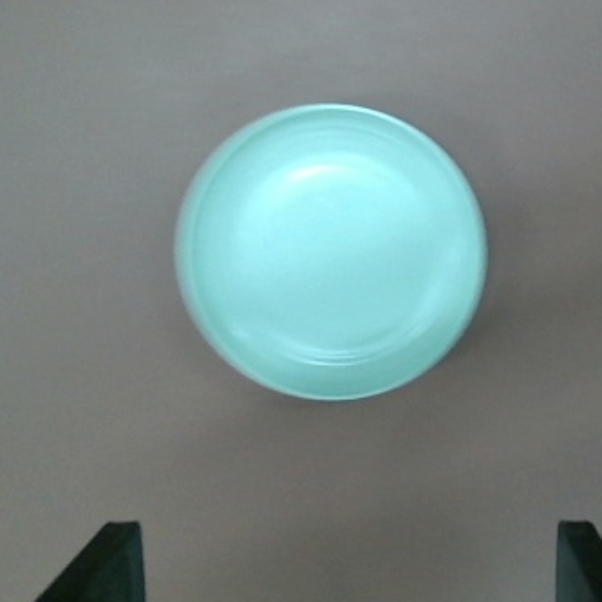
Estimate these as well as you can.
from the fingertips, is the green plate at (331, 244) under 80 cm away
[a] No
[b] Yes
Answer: [b] Yes
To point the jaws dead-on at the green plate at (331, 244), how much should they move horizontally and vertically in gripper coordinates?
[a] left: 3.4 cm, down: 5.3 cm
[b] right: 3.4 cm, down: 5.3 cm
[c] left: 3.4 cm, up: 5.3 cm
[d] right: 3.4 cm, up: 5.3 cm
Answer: [c] left: 3.4 cm, up: 5.3 cm
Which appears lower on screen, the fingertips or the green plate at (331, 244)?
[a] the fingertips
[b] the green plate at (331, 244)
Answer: [a] the fingertips
